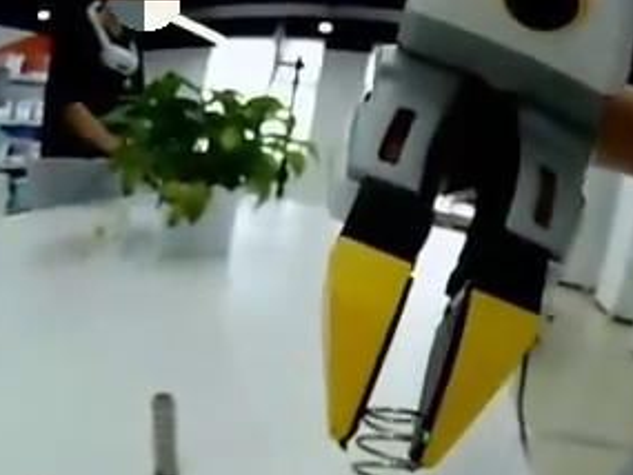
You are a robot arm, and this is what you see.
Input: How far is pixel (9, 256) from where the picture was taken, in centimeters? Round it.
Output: It's about 71 centimeters away.
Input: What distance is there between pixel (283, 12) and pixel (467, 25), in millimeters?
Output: About 5363 millimeters, straight-line.
